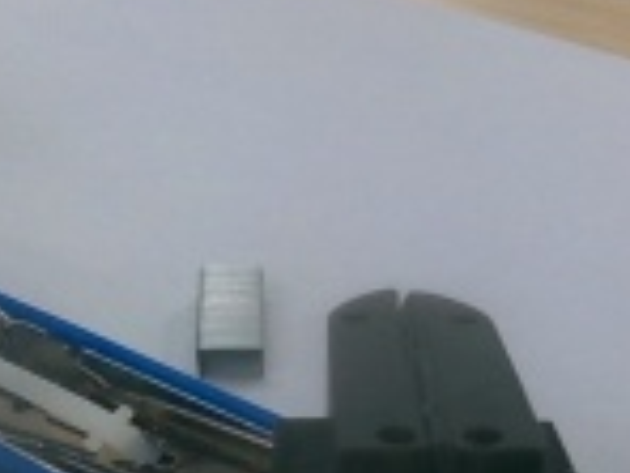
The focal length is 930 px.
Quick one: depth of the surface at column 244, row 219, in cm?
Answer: The surface at column 244, row 219 sits about 21 cm away.
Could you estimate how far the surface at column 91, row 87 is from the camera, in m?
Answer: Estimated at 0.26 m.
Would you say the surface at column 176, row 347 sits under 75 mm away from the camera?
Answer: No
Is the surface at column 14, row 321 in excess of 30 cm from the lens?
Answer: No
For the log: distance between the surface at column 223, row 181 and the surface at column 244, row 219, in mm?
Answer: Roughly 16 mm in a straight line.
